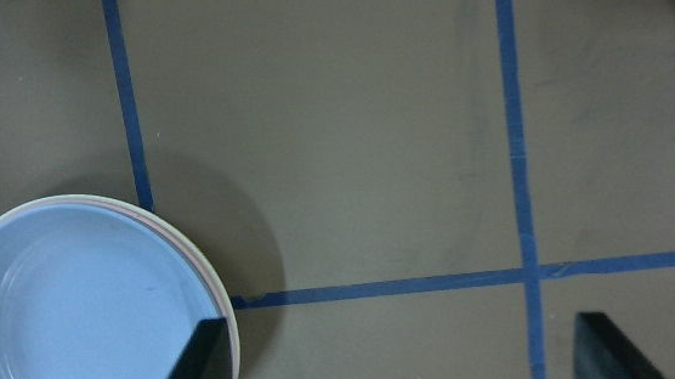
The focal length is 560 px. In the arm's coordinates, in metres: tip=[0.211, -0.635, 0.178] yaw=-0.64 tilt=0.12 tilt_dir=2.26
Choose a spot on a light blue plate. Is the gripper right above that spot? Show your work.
Light blue plate: pixel (85, 306)
Where the gripper would land: (413, 190)
Gap right in the image ≈ -0.220 m
Gap up in the image ≈ -0.078 m
Image right, in the arm's axes = (cos(yaw), sin(yaw)) = (cos(-0.64), sin(-0.64)) = (0.802, -0.597)
Image up, in the arm's axes = (-sin(yaw), cos(yaw)) = (0.597, 0.802)
Move = gap right × image right + gap up × image up = -0.220 × (0.802, -0.597) + (-0.078) × (0.597, 0.802) = (-0.223, 0.069) m
Target = tip + move = (0.211, -0.635) + (-0.223, 0.069) = (-0.012, -0.566) m
Distance to move = √((-0.223)² + 0.069²) = 0.233 m
Lined up (within 0.02 m)? 0.233 ≥ 0.02, so no
